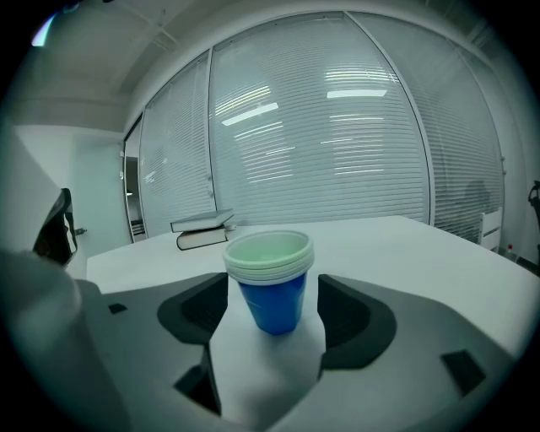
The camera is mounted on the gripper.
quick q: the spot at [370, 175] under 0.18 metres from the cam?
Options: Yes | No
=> No
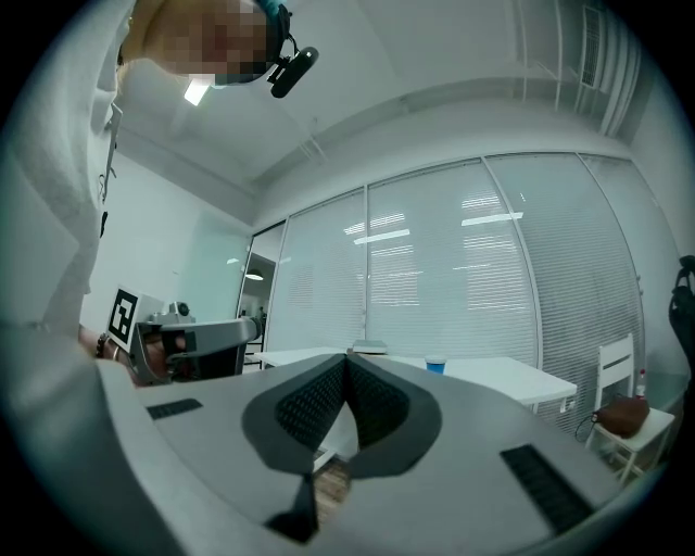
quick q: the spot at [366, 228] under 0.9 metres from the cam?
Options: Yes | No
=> No
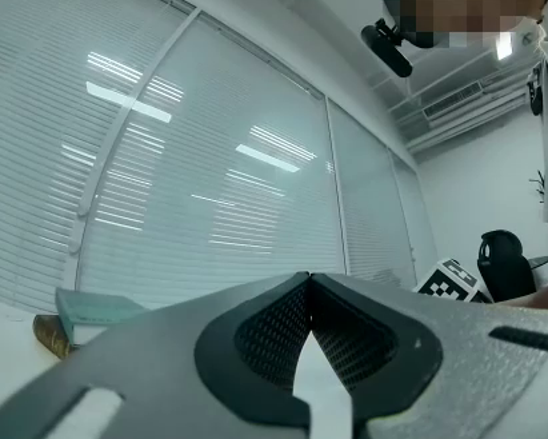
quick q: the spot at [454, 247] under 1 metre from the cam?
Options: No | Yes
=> No
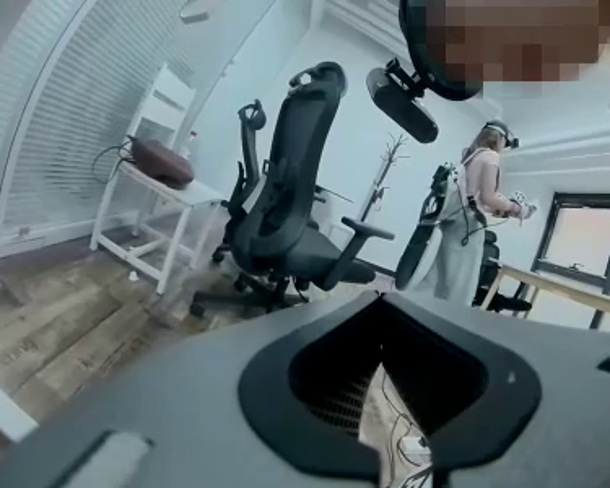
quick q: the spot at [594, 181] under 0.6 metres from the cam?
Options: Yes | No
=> No
